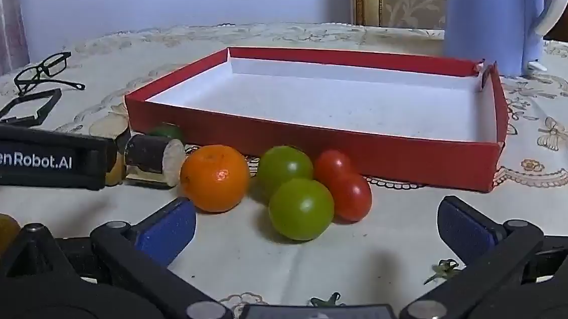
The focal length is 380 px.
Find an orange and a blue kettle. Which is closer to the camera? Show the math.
Orange: at (214, 174), depth ≈ 21.3 cm
Blue kettle: at (498, 17), depth ≈ 43.1 cm
Comparison: 21.3 < 43.1
Closer: orange
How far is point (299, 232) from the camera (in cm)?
18.6
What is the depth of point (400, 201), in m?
0.224
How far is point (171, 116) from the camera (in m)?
0.297
